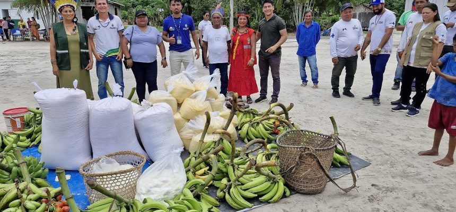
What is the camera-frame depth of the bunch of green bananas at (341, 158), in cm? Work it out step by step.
Edges: (339, 146), (339, 167)
Actual size across the line of sight ≈ 23.4 cm
Size in the image = 167 − 146 = 21 px
Focal length ≈ 310 px
Depth = focal length × actual size ÷ size in the image = 310 × 23.4 ÷ 21 = 345.4 cm
